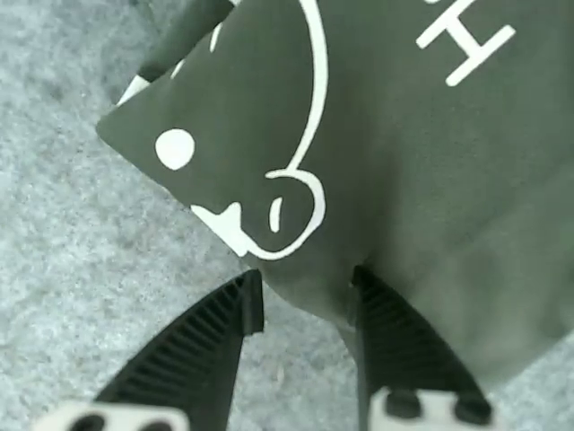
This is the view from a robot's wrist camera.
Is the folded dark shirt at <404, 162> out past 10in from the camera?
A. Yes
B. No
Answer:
B
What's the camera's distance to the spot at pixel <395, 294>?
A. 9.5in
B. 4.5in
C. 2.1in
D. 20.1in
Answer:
B
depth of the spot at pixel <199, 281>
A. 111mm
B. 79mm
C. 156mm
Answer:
C
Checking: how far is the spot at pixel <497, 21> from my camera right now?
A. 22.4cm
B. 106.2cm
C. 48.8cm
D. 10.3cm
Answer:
D
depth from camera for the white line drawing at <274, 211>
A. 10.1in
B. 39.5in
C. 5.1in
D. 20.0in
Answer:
C
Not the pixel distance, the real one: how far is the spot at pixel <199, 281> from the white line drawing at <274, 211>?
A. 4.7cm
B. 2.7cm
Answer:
A
